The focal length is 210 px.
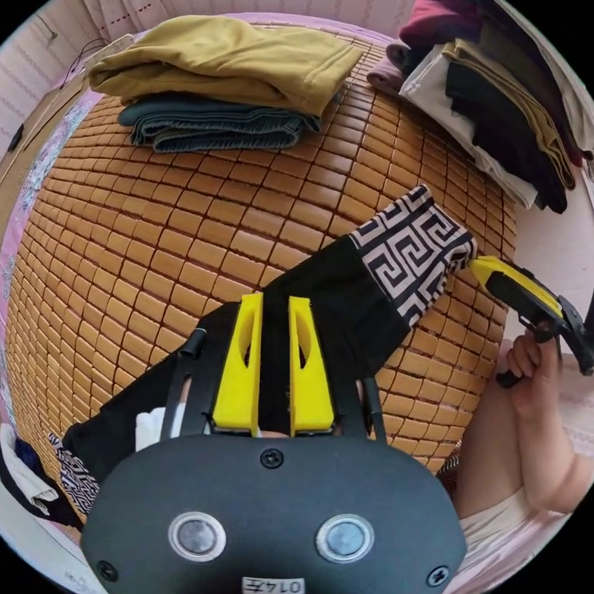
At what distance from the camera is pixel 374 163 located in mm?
189

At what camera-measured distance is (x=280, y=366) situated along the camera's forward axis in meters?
0.170

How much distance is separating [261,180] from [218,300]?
12.2 centimetres

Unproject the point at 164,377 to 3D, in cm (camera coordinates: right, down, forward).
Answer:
(-12.4, 7.7, 16.4)

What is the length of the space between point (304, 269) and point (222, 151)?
15.7cm

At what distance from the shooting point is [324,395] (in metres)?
0.070

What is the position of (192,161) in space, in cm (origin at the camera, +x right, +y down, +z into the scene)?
(-11.1, -14.8, 18.0)

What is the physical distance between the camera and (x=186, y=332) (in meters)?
0.173

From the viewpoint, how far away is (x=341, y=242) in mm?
178

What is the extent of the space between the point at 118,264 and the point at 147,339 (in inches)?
3.52

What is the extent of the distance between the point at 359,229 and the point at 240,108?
0.570ft

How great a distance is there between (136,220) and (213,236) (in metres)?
0.100

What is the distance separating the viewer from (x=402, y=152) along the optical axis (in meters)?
0.193

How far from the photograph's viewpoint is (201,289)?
0.569 feet

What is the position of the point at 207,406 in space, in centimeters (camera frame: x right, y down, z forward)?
(-2.9, 3.7, 6.0)

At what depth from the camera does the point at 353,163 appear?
18.8cm

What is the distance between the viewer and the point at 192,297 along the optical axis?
0.566 feet

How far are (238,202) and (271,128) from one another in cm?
8.7
